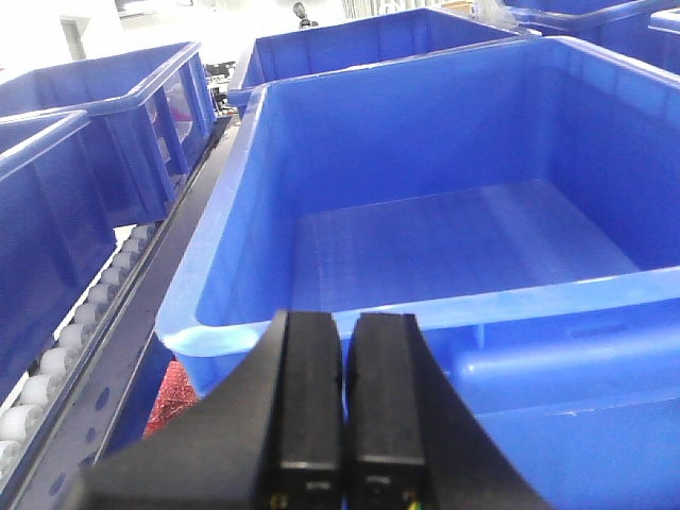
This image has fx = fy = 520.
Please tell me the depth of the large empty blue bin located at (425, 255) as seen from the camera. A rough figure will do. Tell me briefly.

It's about 20 in away.

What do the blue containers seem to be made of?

Hard plastic

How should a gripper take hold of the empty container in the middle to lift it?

Grip it firmly by its rim and lift slowly, keeping it level.

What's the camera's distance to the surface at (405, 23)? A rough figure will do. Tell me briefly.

Approximately 37 in.

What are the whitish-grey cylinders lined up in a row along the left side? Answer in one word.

Rollers

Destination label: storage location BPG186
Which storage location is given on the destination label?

The destination label gives storage location BPG186.

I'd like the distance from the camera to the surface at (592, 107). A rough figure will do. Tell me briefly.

Close to 19 in.

